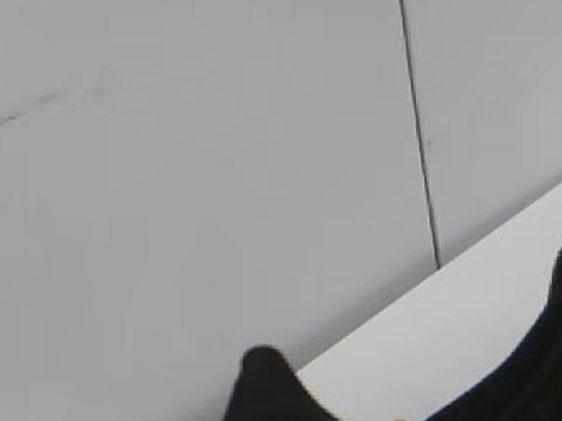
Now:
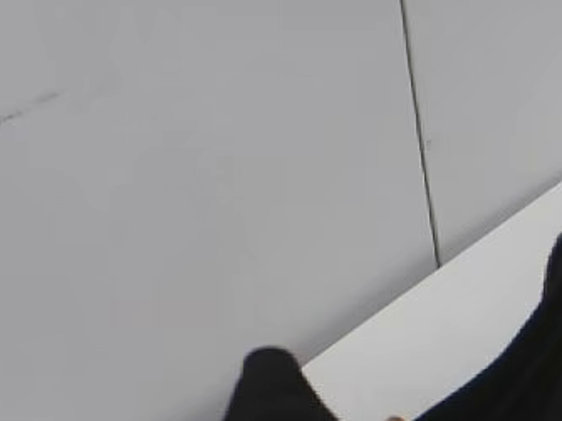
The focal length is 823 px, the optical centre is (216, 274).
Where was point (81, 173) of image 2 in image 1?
[81, 174]
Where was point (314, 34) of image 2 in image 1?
[314, 35]
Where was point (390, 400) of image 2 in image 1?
[393, 402]
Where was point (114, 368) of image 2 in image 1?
[114, 369]
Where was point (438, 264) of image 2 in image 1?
[438, 265]
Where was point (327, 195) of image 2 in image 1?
[327, 196]
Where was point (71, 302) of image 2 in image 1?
[71, 303]
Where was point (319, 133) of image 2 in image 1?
[319, 134]
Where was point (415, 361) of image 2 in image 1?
[415, 362]
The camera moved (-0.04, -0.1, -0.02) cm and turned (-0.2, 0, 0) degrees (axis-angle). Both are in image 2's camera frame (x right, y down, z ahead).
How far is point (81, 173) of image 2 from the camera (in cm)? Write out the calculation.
In image 1: (81, 174)
Lens distortion: small
Corrected for the turn = (81, 174) rotated by (0.2, 0, 0) degrees = (81, 171)
Shift in y = 171 - 173 = -2 px, too small to triangulate
Estimated depth ≈ 46.4 cm
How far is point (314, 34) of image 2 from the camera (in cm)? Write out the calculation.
In image 1: (314, 35)
Lens distortion: small
Corrected for the turn = (314, 35) rotated by (0.2, 0, 0) degrees = (314, 32)
Shift in y = 32 - 34 = -2 px, too small to triangulate
Estimated depth ≈ 52.8 cm
